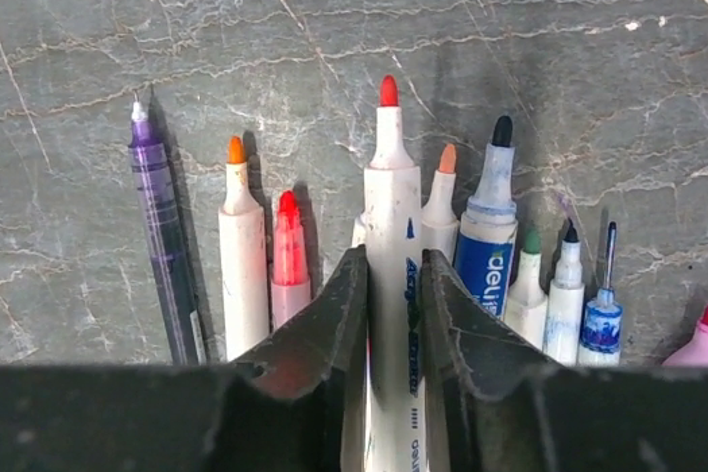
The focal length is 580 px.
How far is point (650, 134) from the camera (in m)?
0.149
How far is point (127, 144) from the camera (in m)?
0.167
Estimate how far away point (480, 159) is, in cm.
15.7
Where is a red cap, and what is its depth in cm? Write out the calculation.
Position in the image: (290, 263)
Endpoints: (289, 190), (289, 285)
Apparent size = 285 - 190 = 95 px
True size: about 2.7 cm
Depth = focal length * true size / apparent size = 580 * 2.7 / 95 = 16.5 cm
